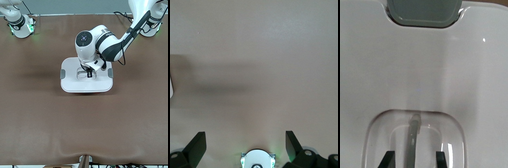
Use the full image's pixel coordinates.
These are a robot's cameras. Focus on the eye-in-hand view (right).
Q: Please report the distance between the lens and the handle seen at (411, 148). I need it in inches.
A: ~6.5 inches.
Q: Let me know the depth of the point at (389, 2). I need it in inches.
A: ~6.2 inches.
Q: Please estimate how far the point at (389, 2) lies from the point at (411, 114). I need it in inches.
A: ~3.8 inches.
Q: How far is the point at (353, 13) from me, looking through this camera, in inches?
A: ~6.5 inches.
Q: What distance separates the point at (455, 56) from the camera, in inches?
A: ~6.4 inches.
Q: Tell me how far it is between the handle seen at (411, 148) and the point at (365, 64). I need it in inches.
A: ~3.4 inches.
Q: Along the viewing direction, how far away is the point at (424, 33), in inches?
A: ~6.4 inches.
